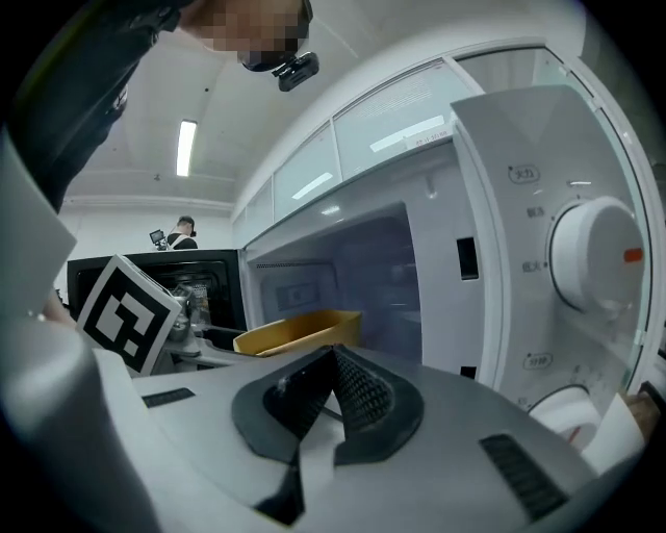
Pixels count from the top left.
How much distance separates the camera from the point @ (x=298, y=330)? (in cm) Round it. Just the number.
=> 25
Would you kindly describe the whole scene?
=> A gripper with dark, textured fingers is in the foreground, facing an open white microwave with a yellow object at its opening. A black-and-white square marker is on the left, and a person whose face is blurred leans in at the top. The room has pale walls and a lit ceiling light, and another person is visible in the background.
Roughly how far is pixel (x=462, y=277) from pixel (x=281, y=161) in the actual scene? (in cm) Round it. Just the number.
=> 226
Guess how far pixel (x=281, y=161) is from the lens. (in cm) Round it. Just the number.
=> 172
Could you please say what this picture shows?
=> It shows a wide-angle view past a gripper towards an open white microwave, with a yellow object at its opening.
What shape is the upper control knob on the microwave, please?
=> It is round.
